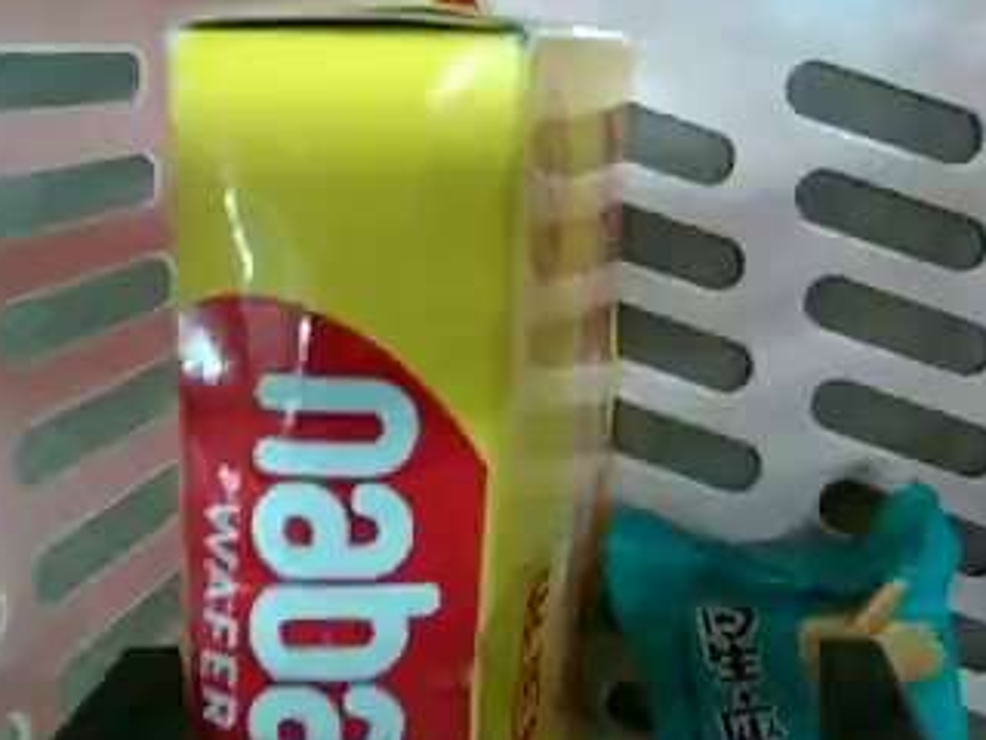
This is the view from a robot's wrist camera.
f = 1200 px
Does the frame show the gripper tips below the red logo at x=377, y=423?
Yes.

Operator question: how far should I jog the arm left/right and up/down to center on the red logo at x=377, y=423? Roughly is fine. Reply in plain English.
Move 0.01 meters left and 0.04 meters up.

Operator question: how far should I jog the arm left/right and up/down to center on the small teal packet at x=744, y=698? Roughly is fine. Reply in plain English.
Move 0.03 meters right and 0.02 meters down.

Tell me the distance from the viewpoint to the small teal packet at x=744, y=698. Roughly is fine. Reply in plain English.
It's about 0.18 meters away.

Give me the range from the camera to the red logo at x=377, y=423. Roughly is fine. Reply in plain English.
Roughly 0.12 meters from the viewpoint.

